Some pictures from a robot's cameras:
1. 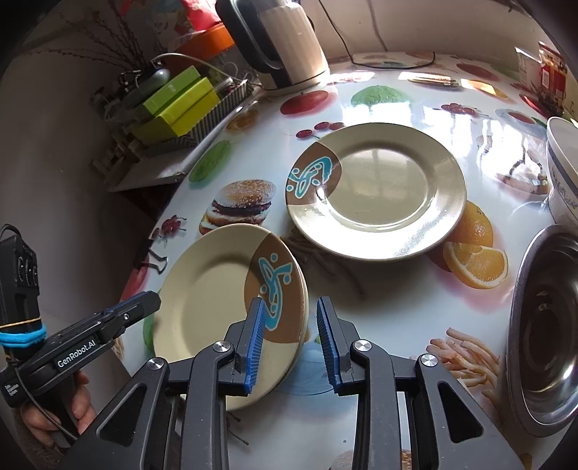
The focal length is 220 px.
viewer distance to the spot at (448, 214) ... 0.121 m
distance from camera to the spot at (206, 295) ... 0.167 m
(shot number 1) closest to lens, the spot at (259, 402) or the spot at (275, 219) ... the spot at (259, 402)
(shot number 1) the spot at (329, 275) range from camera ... 0.155 m
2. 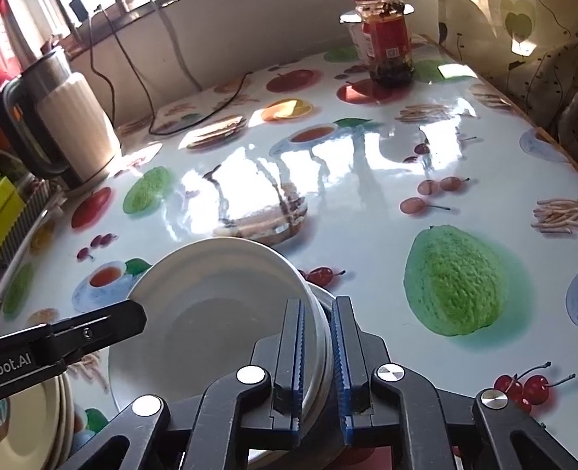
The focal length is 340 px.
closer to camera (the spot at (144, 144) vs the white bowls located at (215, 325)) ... the white bowls located at (215, 325)
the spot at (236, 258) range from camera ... 0.162 m
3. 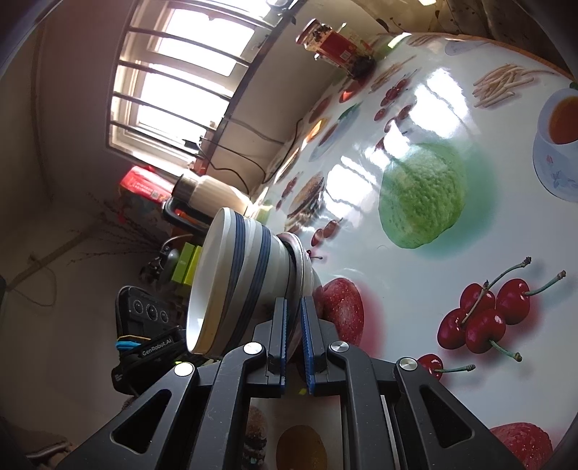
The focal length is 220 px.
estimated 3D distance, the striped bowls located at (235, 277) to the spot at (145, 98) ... 0.926 m
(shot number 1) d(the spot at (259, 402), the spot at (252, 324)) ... 0.081 m
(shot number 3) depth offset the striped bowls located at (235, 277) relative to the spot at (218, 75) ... -0.462 m
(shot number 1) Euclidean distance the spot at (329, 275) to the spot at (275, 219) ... 0.075 m
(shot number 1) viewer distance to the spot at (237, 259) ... 0.166 m
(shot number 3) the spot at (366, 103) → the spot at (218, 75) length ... 0.621 m
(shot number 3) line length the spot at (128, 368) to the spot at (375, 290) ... 0.224 m
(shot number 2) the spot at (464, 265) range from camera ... 0.215 m
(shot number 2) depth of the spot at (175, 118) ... 0.568 m
